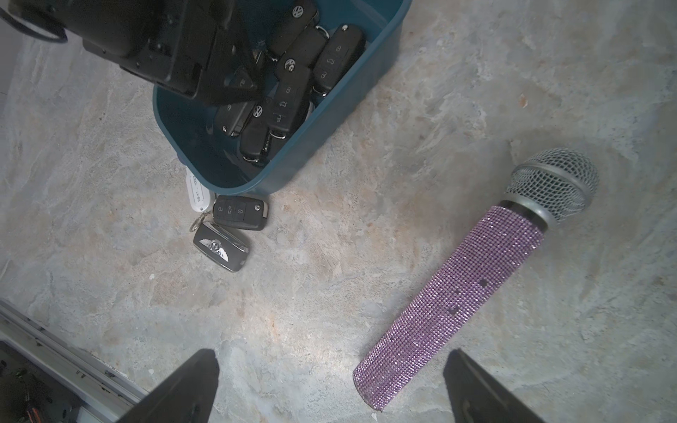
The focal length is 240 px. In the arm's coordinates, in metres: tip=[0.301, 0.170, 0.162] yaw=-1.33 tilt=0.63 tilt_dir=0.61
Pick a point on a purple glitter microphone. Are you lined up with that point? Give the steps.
Purple glitter microphone: at (475, 279)
Where the gripper would land, going straight down: (369, 294)
Gap right in the image ≈ 0.084 m
Gap up in the image ≈ 0.020 m
Image right, in the arm's axes = (cos(yaw), sin(yaw)) = (cos(-1.33), sin(-1.33)) = (0.238, -0.971)
Image up, in the arm's axes = (-sin(yaw), cos(yaw)) = (0.971, 0.238)
Move = gap right * image right + gap up * image up = 0.084 * (0.238, -0.971) + 0.020 * (0.971, 0.238) = (0.039, -0.077) m
Goal = tip + move = (0.301, 0.170) + (0.039, -0.077) = (0.340, 0.093) m
Distance to move = sqrt(0.039^2 + (-0.077)^2) = 0.086 m
Lined up (within 0.02 m)? 0.086 >= 0.02, so no
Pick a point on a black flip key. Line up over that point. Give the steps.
Black flip key: at (237, 213)
Where the gripper would land, going straight down: (369, 294)
Gap right in the image ≈ -0.145 m
Gap up in the image ≈ 0.080 m
Image right, in the arm's axes = (cos(yaw), sin(yaw)) = (cos(-1.33), sin(-1.33)) = (0.238, -0.971)
Image up, in the arm's axes = (-sin(yaw), cos(yaw)) = (0.971, 0.238)
Move = gap right * image right + gap up * image up = -0.145 * (0.238, -0.971) + 0.080 * (0.971, 0.238) = (0.043, 0.160) m
Goal = tip + move = (0.301, 0.170) + (0.043, 0.160) = (0.344, 0.330) m
Distance to move = sqrt(0.043^2 + 0.160^2) = 0.166 m
Lined up to begin with (within 0.02 m)? 0.166 >= 0.02, so no
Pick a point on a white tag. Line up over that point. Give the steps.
White tag: at (197, 192)
Where the gripper would land, going straight down: (369, 294)
Gap right in the image ≈ -0.206 m
Gap up in the image ≈ 0.106 m
Image right, in the arm's axes = (cos(yaw), sin(yaw)) = (cos(-1.33), sin(-1.33)) = (0.238, -0.971)
Image up, in the arm's axes = (-sin(yaw), cos(yaw)) = (0.971, 0.238)
Move = gap right * image right + gap up * image up = -0.206 * (0.238, -0.971) + 0.106 * (0.971, 0.238) = (0.054, 0.225) m
Goal = tip + move = (0.301, 0.170) + (0.054, 0.225) = (0.355, 0.395) m
Distance to move = sqrt(0.054^2 + 0.225^2) = 0.231 m
Lined up to begin with (within 0.02 m)? 0.231 >= 0.02, so no
